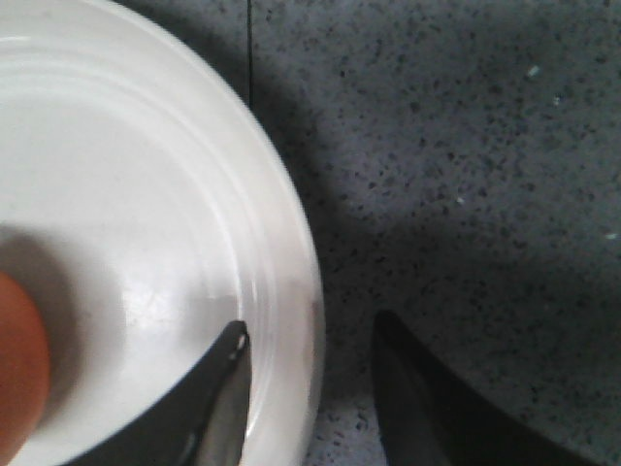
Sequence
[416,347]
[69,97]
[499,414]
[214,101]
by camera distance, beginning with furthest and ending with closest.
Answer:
1. [69,97]
2. [214,101]
3. [416,347]
4. [499,414]

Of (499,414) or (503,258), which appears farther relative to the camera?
(503,258)

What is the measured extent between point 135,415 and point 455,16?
0.168 metres

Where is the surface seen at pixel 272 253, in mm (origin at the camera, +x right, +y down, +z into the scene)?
(-11, 10, 146)

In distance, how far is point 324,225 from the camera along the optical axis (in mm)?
158

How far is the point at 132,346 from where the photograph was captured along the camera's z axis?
164 mm

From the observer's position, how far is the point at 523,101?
0.151 metres

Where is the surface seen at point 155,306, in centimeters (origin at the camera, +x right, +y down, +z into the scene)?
(-5.1, 2.9, 16.2)

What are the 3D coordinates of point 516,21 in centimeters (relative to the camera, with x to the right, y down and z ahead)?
(6.6, -6.3, 15.2)

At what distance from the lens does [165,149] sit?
0.516ft

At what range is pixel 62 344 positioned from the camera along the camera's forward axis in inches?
6.56

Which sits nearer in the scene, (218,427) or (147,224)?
(218,427)

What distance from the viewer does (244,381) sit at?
0.099 m

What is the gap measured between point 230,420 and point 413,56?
0.399 ft

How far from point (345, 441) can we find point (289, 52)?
0.129 meters

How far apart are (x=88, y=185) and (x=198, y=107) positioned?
0.170ft

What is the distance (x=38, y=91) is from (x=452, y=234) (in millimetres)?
145

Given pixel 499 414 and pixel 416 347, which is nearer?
pixel 499 414

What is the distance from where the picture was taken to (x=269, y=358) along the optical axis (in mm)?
151

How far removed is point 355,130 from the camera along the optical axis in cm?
15.7

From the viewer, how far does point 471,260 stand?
153 mm

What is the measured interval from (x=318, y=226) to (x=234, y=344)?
0.068 metres

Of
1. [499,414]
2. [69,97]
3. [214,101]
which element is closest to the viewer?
[499,414]
